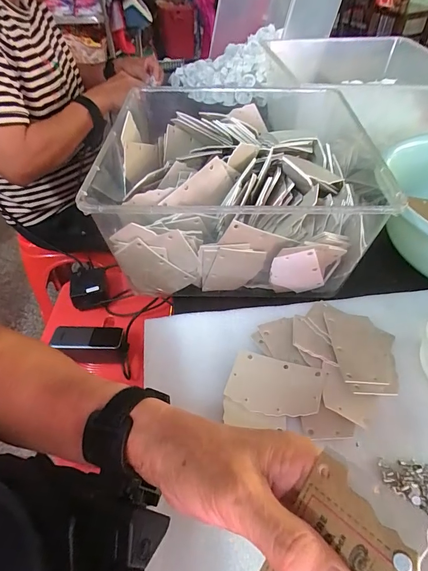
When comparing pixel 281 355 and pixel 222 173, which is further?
pixel 222 173

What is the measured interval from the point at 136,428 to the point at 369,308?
302 mm

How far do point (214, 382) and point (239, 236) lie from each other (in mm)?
147

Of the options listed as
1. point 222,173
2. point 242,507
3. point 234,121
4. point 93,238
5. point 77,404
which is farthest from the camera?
point 93,238

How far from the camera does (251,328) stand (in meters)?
0.381

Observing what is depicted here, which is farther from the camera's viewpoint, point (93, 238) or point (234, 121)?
point (93, 238)

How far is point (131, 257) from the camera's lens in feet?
1.235

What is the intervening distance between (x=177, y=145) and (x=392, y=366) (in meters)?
0.426

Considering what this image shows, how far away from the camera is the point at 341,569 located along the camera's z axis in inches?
5.82

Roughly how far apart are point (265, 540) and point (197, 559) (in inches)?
5.21

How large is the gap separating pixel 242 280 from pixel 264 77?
614 mm

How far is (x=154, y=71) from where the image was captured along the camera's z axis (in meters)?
0.902

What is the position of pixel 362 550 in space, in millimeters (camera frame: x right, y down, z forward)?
(64, 115, 152)

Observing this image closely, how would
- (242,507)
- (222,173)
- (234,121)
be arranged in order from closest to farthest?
(242,507)
(222,173)
(234,121)

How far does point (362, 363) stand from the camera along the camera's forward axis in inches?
12.97

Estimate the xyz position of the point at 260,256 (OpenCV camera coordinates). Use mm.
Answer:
(49, -31, 372)

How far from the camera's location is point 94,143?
2.731 feet

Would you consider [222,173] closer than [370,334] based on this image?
No

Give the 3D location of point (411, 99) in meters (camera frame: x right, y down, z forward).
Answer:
(0.352, -0.332, 0.625)

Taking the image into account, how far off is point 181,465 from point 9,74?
775 millimetres

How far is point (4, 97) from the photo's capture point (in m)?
0.639

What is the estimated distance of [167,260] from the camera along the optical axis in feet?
1.222

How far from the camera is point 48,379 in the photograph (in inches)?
10.50
